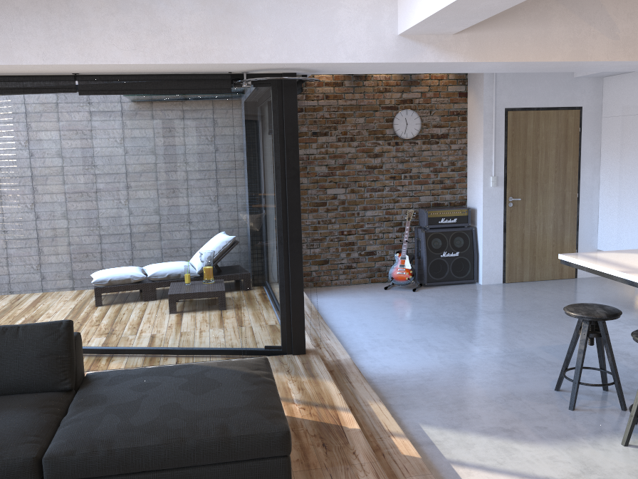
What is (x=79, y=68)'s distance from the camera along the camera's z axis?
390 centimetres

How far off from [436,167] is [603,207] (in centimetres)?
211

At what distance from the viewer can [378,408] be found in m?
3.95

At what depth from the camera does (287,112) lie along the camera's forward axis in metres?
4.46

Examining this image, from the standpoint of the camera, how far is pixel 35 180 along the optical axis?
4801 millimetres

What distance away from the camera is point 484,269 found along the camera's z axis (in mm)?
7745

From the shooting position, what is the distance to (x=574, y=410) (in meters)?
4.07

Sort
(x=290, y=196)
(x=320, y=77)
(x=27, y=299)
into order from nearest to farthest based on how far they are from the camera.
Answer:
(x=290, y=196), (x=27, y=299), (x=320, y=77)

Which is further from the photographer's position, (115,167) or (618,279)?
(115,167)

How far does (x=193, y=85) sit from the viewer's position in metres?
4.29

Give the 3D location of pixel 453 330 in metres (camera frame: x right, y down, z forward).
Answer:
(1.26, 0.85, 5.91)

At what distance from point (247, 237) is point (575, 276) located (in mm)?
5042

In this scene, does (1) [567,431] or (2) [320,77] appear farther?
(2) [320,77]

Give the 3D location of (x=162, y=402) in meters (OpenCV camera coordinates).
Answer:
(-0.73, 0.76, 2.94)

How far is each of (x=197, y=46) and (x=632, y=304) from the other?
5.25 m

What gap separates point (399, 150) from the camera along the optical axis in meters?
7.82

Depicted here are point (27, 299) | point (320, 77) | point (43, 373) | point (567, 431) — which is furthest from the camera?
point (320, 77)

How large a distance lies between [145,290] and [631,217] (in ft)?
18.2

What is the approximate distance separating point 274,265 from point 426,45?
1.87 m

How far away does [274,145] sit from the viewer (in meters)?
4.53

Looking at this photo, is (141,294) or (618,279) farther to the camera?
(141,294)

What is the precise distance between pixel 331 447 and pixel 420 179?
516 centimetres

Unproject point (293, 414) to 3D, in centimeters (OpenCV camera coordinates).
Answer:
(-15, 101, 366)
